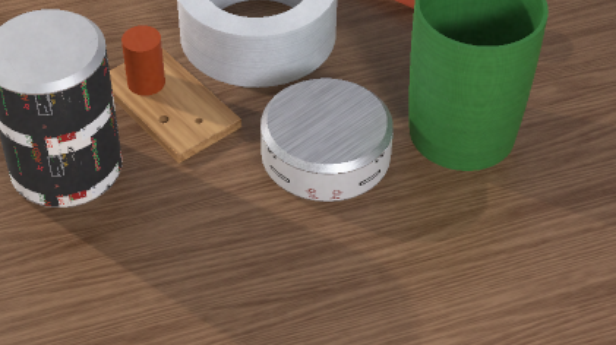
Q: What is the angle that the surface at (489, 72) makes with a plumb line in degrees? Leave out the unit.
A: 1
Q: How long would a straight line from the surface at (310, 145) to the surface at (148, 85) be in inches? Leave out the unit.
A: 5.2
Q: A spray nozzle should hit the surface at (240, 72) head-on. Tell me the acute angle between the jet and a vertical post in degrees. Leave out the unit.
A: 90
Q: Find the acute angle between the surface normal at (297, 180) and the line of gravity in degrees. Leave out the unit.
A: 90
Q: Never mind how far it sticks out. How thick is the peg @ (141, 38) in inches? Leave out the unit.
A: 1.0
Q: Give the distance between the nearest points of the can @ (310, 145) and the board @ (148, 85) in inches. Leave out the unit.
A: 0.8
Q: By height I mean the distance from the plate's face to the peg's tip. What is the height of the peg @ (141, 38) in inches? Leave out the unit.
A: 1.6
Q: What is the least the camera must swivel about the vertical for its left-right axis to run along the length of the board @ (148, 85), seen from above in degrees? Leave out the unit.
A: 50
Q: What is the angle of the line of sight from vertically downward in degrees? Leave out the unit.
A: 42
